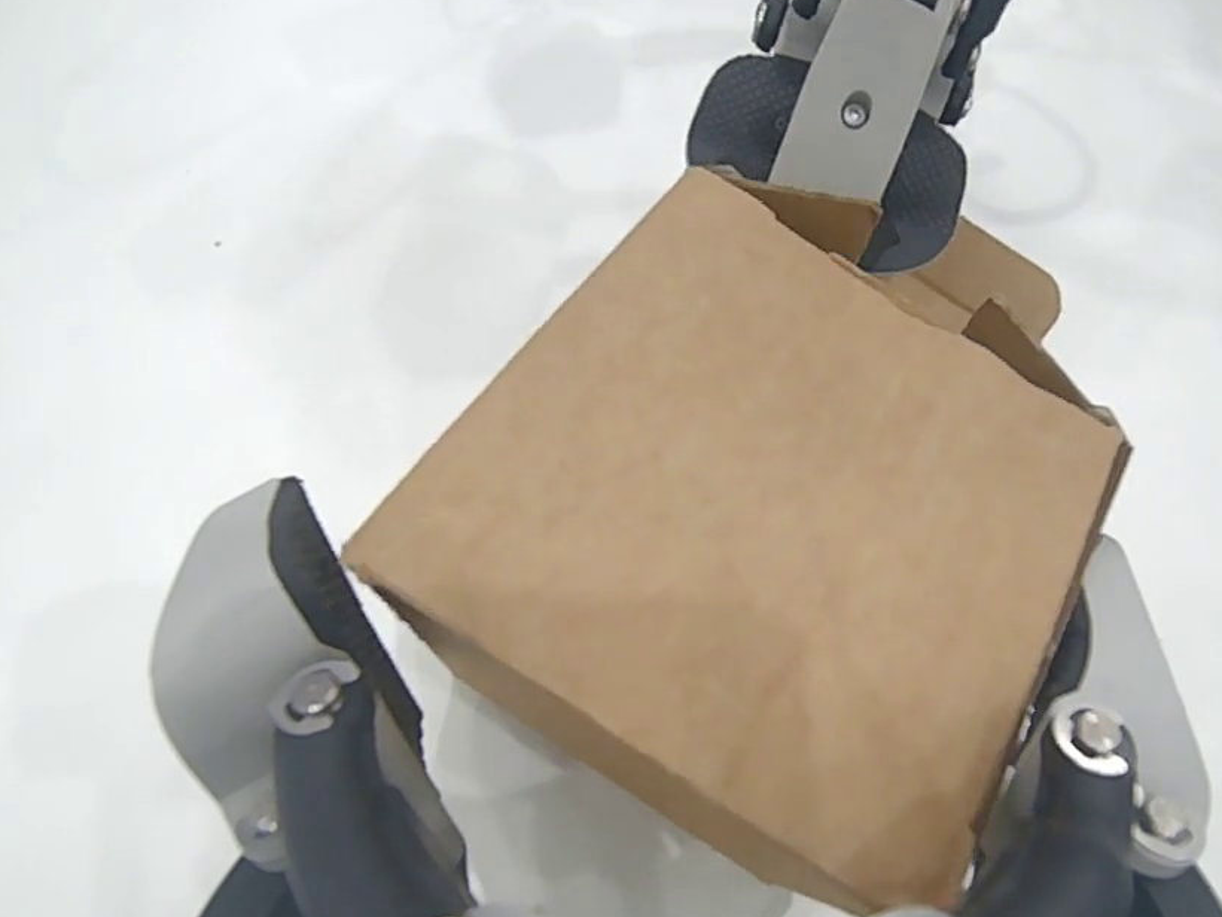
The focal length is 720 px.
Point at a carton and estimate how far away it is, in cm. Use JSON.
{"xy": [730, 581], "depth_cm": 8.6}
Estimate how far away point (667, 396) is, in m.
0.096
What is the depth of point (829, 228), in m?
0.134
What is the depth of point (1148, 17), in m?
0.311
